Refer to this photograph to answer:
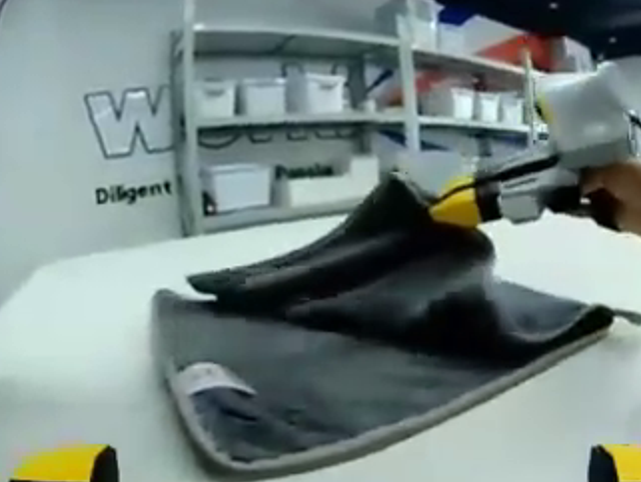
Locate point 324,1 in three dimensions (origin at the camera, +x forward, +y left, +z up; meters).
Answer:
(3.151, -0.002, 2.010)

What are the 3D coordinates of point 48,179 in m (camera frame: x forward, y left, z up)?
(2.318, 1.760, 0.421)

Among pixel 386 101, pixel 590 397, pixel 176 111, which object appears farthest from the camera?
pixel 386 101

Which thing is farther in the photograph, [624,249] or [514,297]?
[624,249]

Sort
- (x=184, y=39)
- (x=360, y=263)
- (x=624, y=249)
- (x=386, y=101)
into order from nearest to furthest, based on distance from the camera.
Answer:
(x=360, y=263) < (x=624, y=249) < (x=184, y=39) < (x=386, y=101)

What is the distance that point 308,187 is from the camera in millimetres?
2760

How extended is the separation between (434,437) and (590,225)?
0.89 meters

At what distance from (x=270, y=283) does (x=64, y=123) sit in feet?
8.70

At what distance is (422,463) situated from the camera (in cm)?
19.3

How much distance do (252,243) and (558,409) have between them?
848 millimetres

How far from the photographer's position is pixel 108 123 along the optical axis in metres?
2.50

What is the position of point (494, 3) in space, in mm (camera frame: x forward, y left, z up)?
(3721, -1782, 2562)

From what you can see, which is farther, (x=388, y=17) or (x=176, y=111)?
(x=388, y=17)

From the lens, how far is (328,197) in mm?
2837

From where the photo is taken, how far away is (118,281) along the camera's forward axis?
69.4 centimetres

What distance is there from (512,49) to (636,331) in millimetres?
5084

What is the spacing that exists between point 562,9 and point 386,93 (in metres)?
2.56

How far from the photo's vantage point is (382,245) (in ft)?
1.24

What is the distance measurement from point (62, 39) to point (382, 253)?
9.641 ft

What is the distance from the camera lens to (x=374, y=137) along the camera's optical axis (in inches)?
133.62

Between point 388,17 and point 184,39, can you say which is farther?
point 388,17

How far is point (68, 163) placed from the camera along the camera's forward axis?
238.4cm

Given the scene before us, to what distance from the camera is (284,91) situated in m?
2.58
